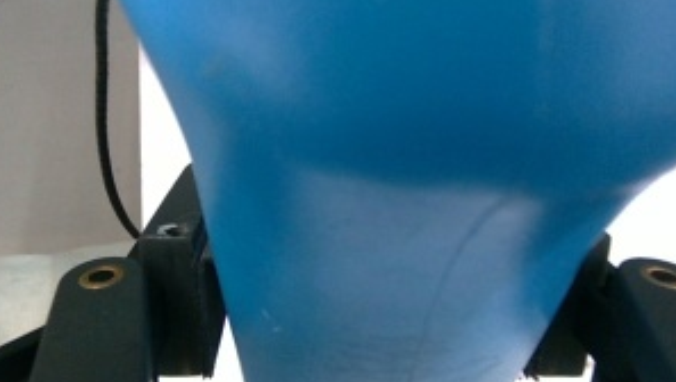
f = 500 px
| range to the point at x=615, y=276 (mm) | 75 |
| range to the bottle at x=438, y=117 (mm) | 40 |
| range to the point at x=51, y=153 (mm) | 1148 |
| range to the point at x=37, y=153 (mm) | 1145 |
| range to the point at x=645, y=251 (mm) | 320 |
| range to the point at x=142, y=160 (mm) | 343 |
